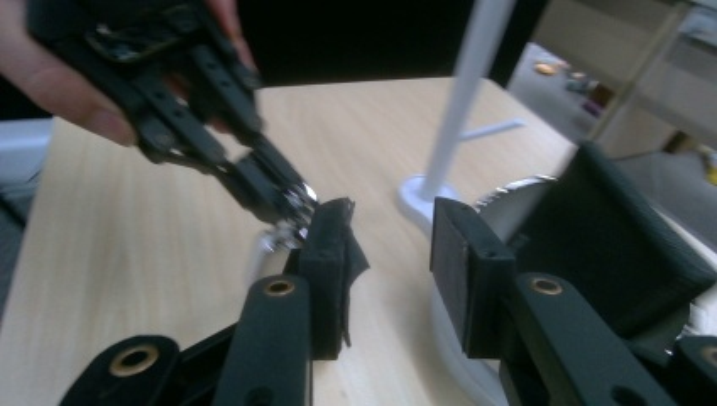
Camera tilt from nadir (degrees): 47
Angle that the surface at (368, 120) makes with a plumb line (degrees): 90
